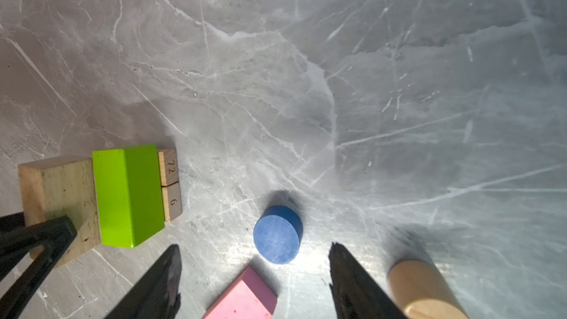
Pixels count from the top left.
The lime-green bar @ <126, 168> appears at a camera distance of 14.3 cm.
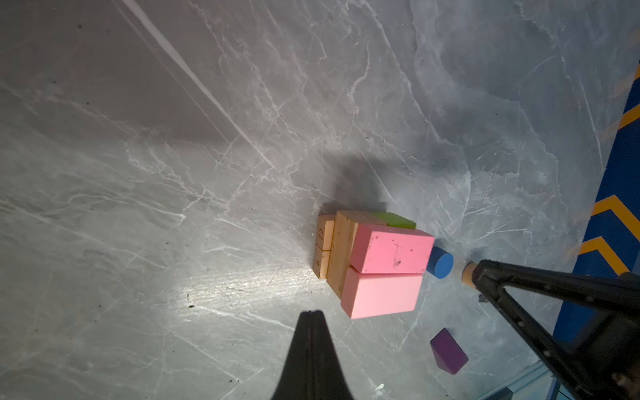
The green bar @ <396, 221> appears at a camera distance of 17.9 cm.
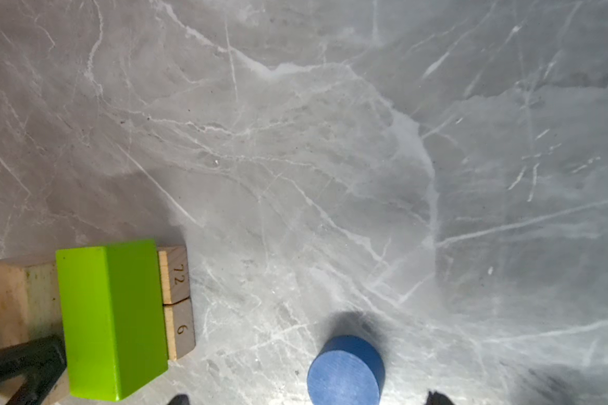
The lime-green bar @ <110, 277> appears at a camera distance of 14.3 cm.
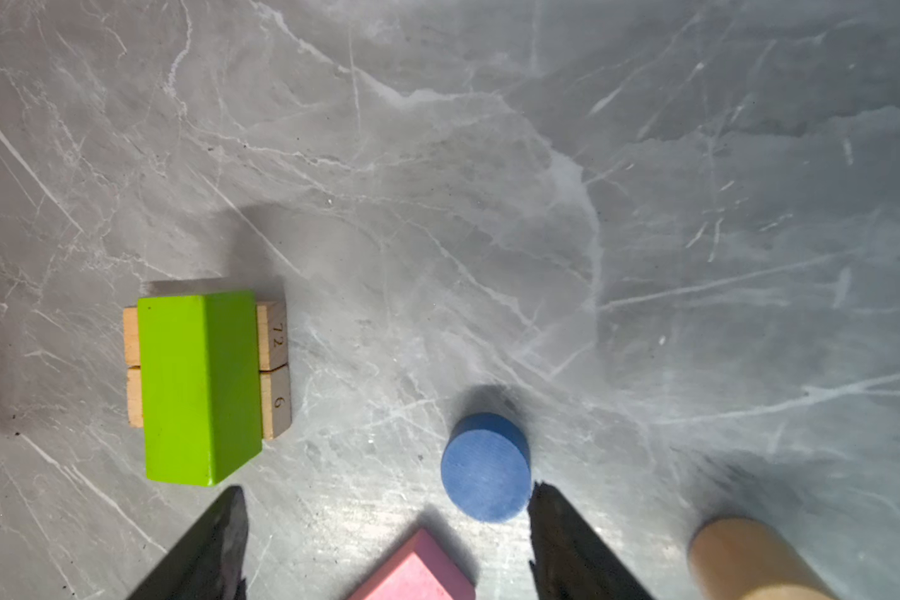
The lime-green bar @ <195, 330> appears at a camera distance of 14.3 cm.
